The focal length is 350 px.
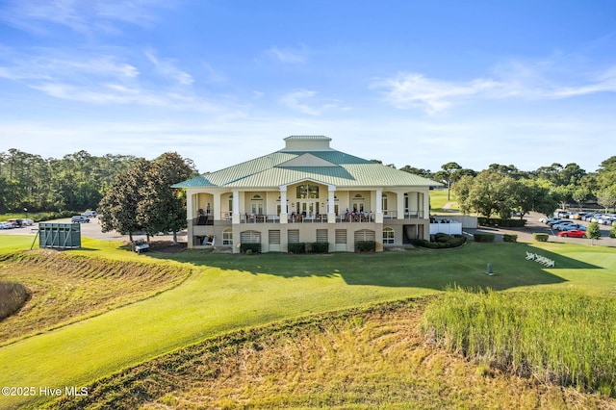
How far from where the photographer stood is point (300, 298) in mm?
18891

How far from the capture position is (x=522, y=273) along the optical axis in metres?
23.2

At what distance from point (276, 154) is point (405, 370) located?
28.7 metres

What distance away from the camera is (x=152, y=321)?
1623 centimetres

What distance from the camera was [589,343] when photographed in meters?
11.9

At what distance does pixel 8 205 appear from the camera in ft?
214

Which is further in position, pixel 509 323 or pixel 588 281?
pixel 588 281

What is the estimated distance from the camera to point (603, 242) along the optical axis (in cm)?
3672

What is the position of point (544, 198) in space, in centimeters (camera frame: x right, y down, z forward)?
(3205, -85, 4738)

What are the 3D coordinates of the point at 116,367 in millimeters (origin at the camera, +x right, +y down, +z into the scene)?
(-6821, 5790, 12469)

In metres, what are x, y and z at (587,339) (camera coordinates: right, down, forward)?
(9.60, 4.61, 11.99)

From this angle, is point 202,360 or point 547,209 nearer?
point 202,360

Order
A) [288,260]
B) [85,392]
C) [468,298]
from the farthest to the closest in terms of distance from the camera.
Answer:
1. [288,260]
2. [468,298]
3. [85,392]

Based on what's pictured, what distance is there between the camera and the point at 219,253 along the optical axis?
30.0m

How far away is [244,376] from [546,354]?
10.7m

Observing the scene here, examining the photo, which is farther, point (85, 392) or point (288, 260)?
point (288, 260)

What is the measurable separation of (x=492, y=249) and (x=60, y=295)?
1300 inches

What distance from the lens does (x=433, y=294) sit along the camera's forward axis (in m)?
19.4

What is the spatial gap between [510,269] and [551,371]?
1375 centimetres

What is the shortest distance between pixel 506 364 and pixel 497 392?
1662mm

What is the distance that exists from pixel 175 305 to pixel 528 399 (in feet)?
52.0

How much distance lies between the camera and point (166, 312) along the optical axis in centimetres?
1742

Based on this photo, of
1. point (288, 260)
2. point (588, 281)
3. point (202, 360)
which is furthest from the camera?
point (288, 260)
